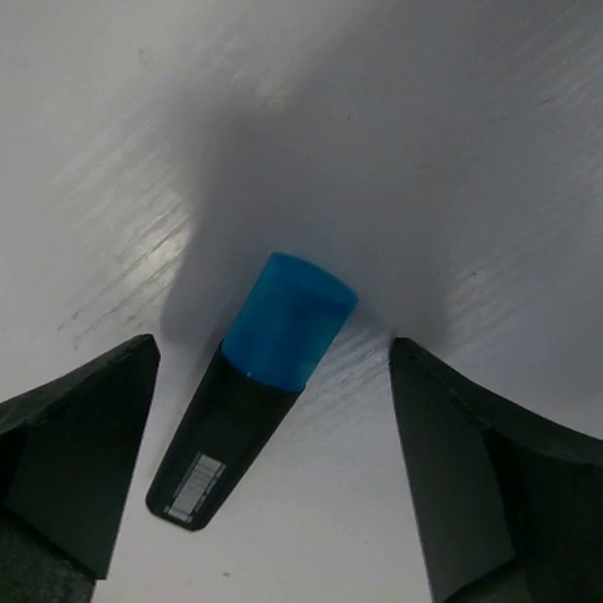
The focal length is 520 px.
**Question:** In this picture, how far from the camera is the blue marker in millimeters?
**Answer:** 134

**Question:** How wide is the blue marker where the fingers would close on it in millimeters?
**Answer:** 26

